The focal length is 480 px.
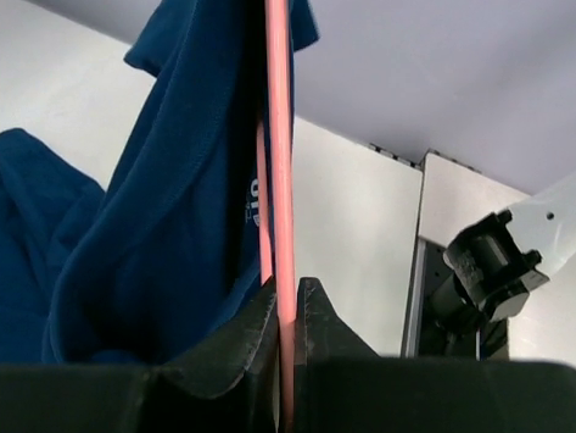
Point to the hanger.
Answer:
(278, 115)

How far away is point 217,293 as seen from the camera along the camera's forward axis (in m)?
0.205

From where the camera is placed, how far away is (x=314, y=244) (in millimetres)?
556

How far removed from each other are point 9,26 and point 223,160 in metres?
0.626

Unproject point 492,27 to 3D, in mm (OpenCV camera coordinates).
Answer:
(260, -240, 598)

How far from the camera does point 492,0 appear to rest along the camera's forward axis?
0.578 m

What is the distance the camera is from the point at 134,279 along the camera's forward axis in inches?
8.03

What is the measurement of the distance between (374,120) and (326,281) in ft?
1.022

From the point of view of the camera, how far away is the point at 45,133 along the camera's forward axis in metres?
0.547

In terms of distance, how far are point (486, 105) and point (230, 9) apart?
606mm

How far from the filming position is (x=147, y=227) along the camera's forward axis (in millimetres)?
189

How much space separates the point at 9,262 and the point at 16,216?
6.0 centimetres

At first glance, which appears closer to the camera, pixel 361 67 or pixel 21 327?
pixel 21 327

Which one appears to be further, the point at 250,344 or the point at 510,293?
the point at 510,293

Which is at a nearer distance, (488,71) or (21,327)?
(21,327)

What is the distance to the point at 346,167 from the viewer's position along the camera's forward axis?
2.175 feet

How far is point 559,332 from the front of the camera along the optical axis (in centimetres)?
57.3

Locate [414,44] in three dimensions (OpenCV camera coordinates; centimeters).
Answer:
(17.1, -23.1, 63.9)
